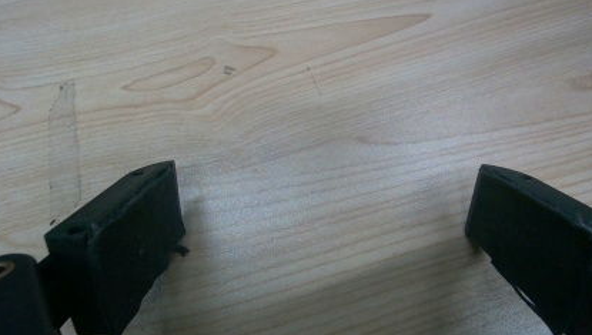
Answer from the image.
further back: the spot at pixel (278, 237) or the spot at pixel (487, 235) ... The spot at pixel (278, 237).
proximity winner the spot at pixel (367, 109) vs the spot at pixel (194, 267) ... The spot at pixel (194, 267).
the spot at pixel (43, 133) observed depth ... 132 millimetres.
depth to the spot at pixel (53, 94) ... 141 millimetres.
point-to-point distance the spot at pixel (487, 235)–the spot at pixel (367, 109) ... 71 millimetres.
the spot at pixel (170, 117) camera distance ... 136 millimetres.
